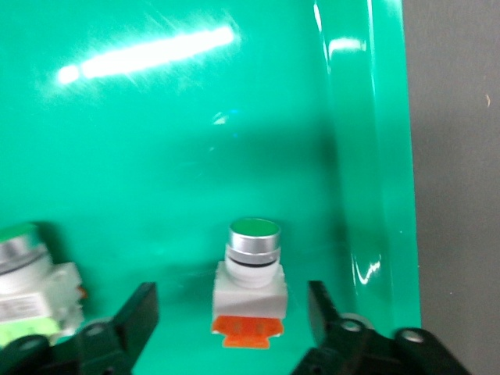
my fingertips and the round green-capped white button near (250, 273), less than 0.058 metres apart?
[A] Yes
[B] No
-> A
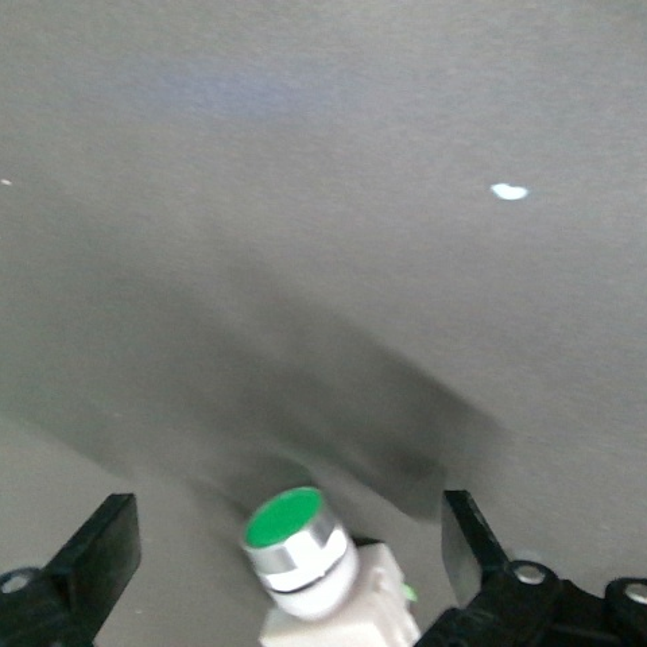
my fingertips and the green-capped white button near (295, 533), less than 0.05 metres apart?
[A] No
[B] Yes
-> B
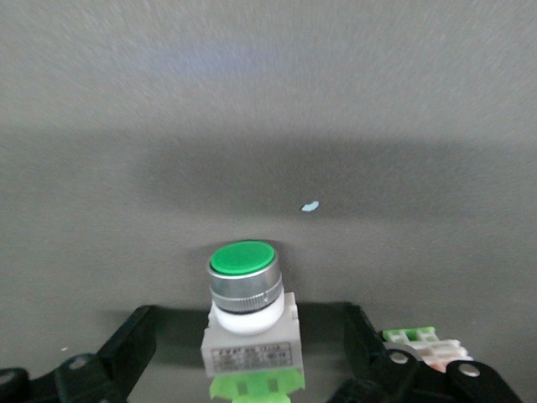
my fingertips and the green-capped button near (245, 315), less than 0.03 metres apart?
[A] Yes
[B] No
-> B
